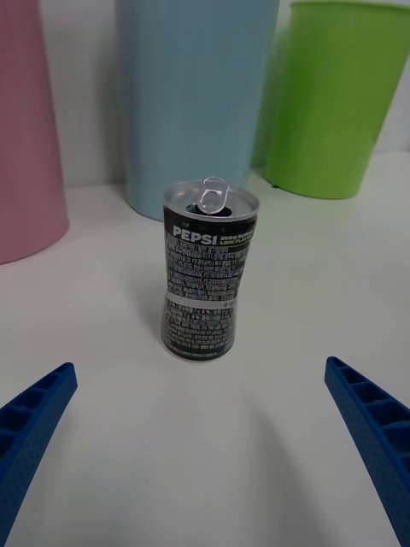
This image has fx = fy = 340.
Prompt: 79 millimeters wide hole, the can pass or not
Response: yes

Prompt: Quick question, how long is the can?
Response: 112 millimeters

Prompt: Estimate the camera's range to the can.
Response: 174 millimeters

